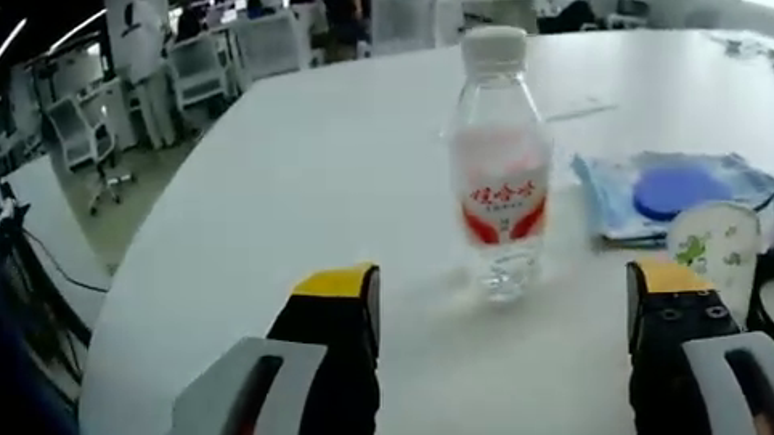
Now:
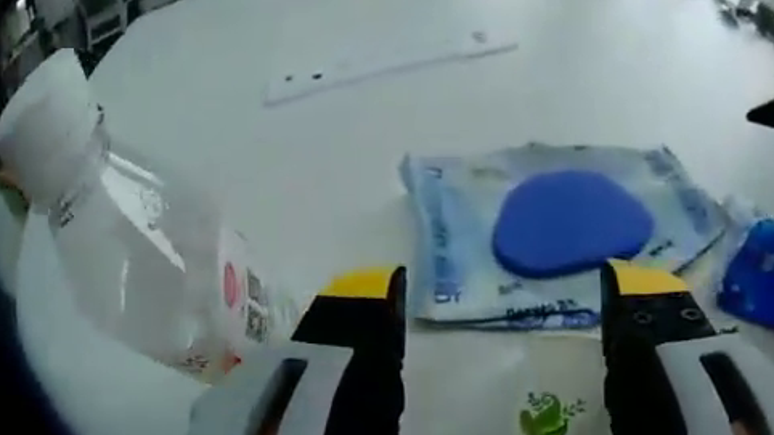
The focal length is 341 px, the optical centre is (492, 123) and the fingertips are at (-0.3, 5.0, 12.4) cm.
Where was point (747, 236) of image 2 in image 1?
out of view
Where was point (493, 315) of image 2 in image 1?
[645, 235]
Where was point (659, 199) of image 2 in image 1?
[733, 180]
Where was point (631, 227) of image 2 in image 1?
[717, 193]
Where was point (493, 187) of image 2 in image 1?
[627, 176]
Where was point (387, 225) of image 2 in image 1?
[564, 202]
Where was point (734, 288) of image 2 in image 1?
out of view
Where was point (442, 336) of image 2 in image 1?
[611, 255]
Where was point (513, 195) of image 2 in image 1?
[640, 181]
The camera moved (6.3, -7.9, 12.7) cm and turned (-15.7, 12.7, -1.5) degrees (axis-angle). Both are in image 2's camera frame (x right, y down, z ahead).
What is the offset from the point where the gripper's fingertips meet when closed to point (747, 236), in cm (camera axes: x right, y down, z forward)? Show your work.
Match in image 1: out of view, so can't triangulate
Estimated depth ≈ 17.4 cm
Right of the camera ≈ 17.3 cm
Down from the camera ≈ 7.7 cm
Offset = (right, down, depth) - fingertips = (17.3, 7.7, 17.4) - (-0.3, 5.0, 12.4) = (17.6, 2.7, 5.0) cm
Between the fingers? no
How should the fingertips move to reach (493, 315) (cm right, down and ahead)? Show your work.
Match in image 1: (645, 235)
Lens distortion: significant, but it mostly cancels in the depth
Without the rotation = (645, 235) rotated by (15.7, -12.7, 1.5) degrees = (554, 136)
Disparity in y = 136 - 315 = -179 px
Pixels from centre = 136 - 123 = 13 px
Depth = (focal length * move down - pixels from centre * move ahead) / disparity = (341 * (-7.9) - 13 * 12.7) / (-179) = (-2693.9 - 165.1) / (-179) = -2859 / (-179) = 16.0 cm
Right of the camera ≈ 0.1 cm
Down from the camera ≈ 10.1 cm
Offset = (right, down, depth) - fingertips = (0.1, 10.1, 16.0) - (-0.3, 5.0, 12.4) = (0.4, 5.1, 3.6) cm
Between the fingers? no
